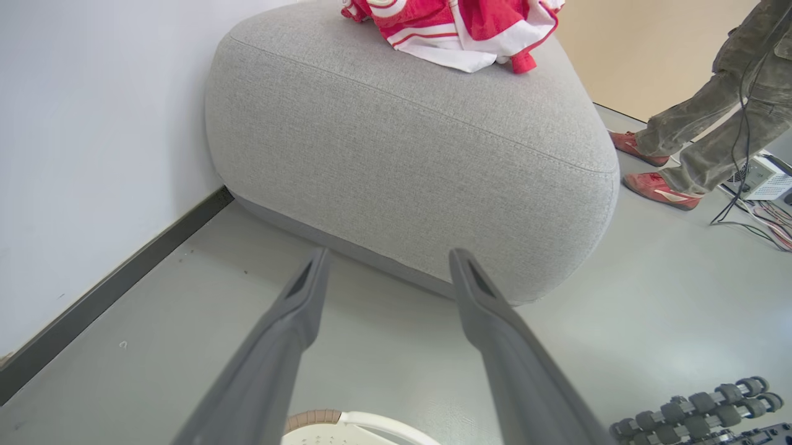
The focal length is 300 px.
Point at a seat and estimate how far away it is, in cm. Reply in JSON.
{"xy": [401, 142], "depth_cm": 33.0}
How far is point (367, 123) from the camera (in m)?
0.330
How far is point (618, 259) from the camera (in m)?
0.755
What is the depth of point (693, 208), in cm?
109.1
